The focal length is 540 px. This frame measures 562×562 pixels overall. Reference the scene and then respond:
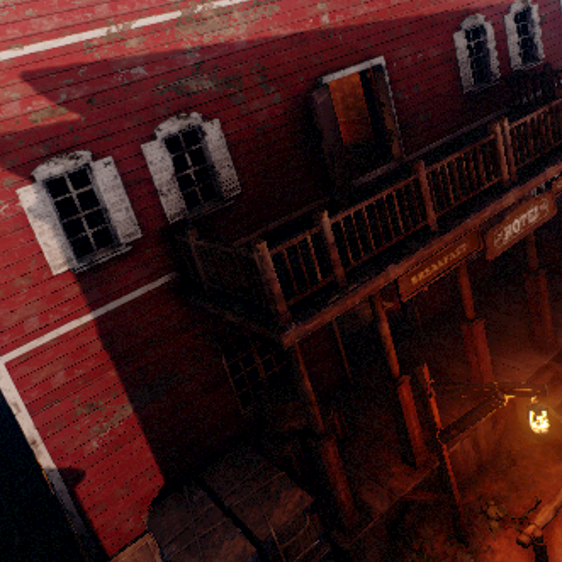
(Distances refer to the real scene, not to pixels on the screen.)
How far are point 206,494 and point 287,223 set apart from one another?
496 centimetres

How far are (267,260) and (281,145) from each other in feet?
13.9

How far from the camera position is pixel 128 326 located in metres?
9.01

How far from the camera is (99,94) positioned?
8.07 m

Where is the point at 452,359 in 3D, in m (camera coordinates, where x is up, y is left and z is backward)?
(-1.60, -3.64, -11.84)

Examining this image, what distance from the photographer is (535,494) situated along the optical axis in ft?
31.3

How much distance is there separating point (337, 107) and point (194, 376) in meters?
8.41

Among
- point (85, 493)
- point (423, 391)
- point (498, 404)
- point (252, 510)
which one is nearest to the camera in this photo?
point (498, 404)

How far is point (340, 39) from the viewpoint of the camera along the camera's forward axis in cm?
1043

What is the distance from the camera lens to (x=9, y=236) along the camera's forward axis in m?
7.74

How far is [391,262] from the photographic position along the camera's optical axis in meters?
7.60

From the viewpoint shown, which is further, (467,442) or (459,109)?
(459,109)

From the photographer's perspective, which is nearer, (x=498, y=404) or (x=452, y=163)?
(x=498, y=404)

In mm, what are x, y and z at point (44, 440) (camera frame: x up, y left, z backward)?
(-2430, 3669, -8589)

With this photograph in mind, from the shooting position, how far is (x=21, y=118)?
7.53 m

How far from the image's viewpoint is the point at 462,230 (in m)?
8.35

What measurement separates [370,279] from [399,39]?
21.8ft

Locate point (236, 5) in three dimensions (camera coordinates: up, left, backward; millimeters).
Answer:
(4818, 775, -9069)

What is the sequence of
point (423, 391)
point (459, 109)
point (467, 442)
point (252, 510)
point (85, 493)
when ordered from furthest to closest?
point (459, 109) > point (467, 442) > point (85, 493) > point (252, 510) > point (423, 391)

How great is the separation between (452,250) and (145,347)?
5248 millimetres

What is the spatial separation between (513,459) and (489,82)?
866cm

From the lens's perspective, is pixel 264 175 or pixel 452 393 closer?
pixel 452 393

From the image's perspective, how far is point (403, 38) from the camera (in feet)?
37.3
